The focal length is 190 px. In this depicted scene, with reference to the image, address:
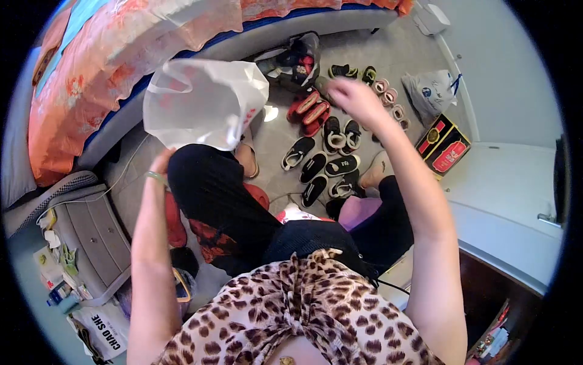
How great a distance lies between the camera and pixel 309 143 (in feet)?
2.573

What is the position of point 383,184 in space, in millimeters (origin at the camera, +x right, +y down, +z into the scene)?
(376, 13, 632)

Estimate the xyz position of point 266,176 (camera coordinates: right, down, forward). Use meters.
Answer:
(-0.077, -0.022, 0.820)

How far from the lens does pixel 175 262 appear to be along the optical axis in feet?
3.304

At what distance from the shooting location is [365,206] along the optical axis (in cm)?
82.3

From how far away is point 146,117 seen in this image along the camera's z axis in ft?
1.448

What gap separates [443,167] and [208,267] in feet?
4.619

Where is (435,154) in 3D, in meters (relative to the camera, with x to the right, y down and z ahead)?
(0.805, -0.141, 0.743)

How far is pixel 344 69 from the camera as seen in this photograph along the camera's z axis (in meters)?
0.740

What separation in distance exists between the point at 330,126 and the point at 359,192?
354 mm

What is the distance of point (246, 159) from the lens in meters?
0.678

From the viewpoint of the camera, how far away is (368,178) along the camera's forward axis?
78.3cm

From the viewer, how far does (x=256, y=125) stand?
787 mm

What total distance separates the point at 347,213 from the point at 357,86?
0.602 m

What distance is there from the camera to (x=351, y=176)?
834mm
